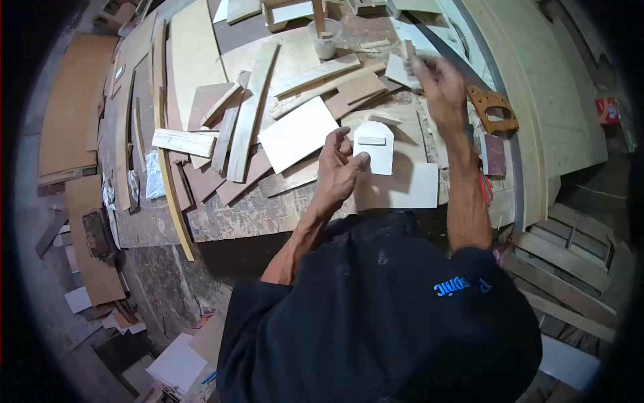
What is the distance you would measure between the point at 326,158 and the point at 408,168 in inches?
8.03

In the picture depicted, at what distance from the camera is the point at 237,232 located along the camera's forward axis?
0.486 metres

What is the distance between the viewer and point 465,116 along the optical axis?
211 mm

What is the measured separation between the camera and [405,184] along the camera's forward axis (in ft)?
1.374

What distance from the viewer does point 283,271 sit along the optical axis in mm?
335

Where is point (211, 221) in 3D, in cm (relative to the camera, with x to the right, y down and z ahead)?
(-31.6, 5.9, 48.8)

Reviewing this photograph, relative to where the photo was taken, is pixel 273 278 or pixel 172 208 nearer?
pixel 273 278

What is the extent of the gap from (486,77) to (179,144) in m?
0.867

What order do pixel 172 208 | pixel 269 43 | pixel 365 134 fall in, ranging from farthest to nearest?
pixel 172 208 → pixel 269 43 → pixel 365 134

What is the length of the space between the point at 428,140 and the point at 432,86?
243mm

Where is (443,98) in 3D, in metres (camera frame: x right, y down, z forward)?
(0.141, -0.125, 0.204)

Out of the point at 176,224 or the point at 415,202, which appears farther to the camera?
the point at 176,224

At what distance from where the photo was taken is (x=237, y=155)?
0.427 meters

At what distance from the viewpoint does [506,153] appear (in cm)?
41.1

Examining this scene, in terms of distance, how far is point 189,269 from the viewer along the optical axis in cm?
159.2

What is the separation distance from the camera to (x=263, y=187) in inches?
17.87

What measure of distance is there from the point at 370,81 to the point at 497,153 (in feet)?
1.190

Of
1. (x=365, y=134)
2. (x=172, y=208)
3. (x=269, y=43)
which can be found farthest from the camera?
(x=172, y=208)

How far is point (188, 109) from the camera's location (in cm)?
41.2

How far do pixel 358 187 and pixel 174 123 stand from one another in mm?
521

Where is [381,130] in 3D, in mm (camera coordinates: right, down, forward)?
(87, -115, 322)

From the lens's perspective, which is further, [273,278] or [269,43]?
[269,43]

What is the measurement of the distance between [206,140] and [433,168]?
52.7 centimetres
